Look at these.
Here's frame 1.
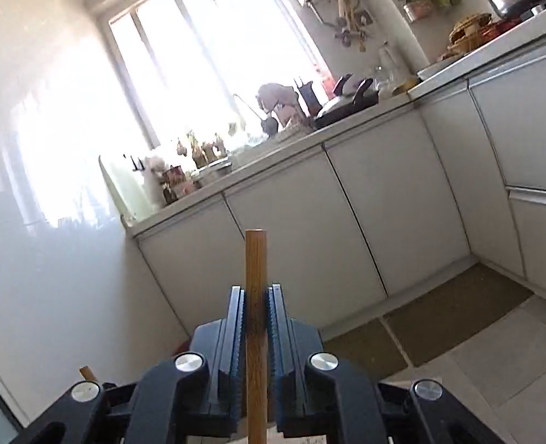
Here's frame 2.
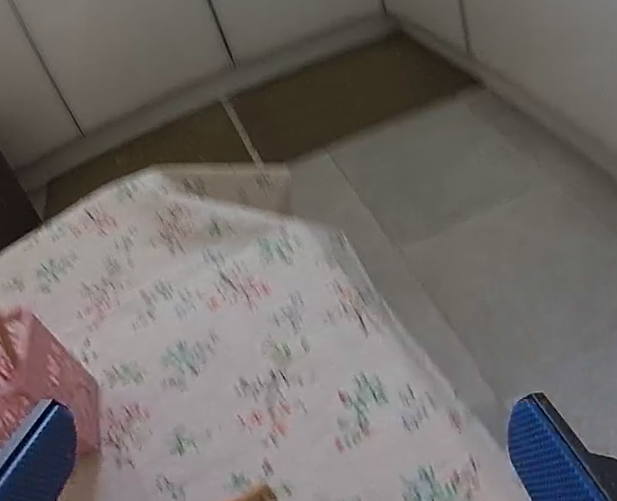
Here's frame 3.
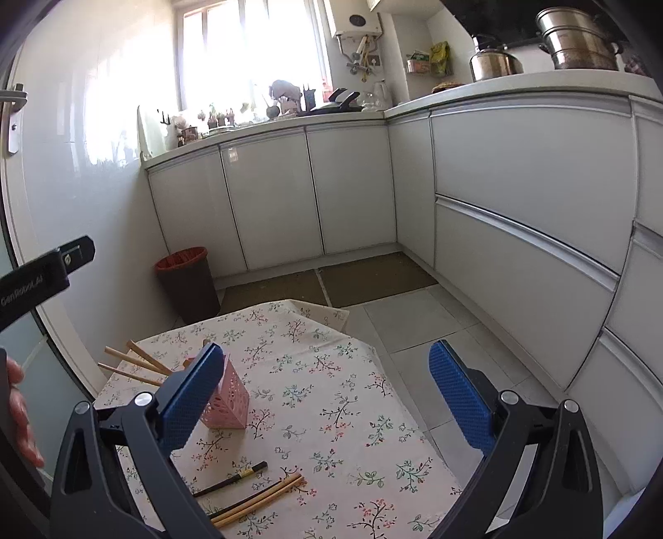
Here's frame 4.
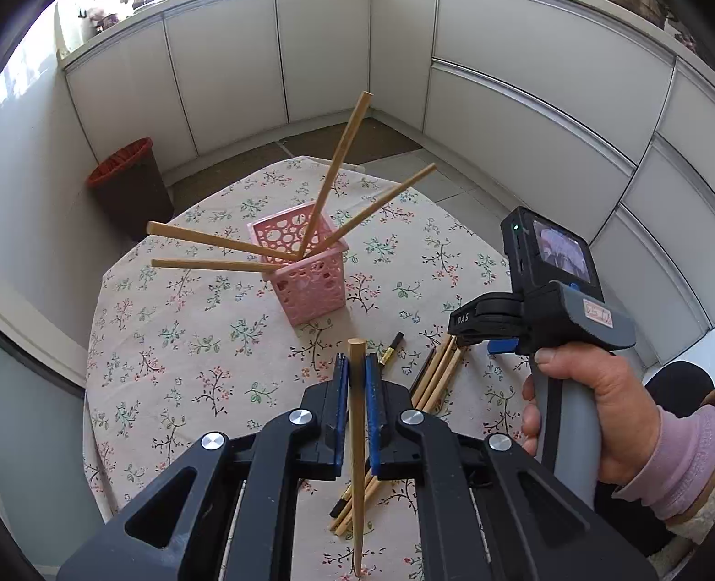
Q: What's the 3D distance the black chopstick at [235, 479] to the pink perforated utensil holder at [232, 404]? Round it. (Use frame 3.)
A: 0.11m.
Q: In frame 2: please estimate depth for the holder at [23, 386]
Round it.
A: 0.30m.
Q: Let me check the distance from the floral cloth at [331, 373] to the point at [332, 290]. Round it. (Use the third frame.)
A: 0.77m.
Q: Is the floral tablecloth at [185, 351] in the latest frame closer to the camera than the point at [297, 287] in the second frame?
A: Yes.
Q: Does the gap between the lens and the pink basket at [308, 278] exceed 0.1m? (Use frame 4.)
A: Yes.
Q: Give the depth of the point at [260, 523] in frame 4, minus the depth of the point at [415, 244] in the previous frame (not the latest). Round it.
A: -1.12m.
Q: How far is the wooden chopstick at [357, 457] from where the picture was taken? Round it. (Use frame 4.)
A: 0.12m.
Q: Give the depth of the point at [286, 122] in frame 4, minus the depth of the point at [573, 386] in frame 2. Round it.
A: 0.47m.
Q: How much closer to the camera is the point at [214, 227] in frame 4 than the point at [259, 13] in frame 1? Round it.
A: 1.34m.
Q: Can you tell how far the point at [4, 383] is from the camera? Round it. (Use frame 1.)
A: 0.36m.
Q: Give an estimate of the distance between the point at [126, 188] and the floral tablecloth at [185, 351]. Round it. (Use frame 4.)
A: 0.71m.
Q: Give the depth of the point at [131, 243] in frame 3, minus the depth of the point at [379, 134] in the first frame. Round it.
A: -0.35m.
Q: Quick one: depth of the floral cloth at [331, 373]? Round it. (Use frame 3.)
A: 0.41m.
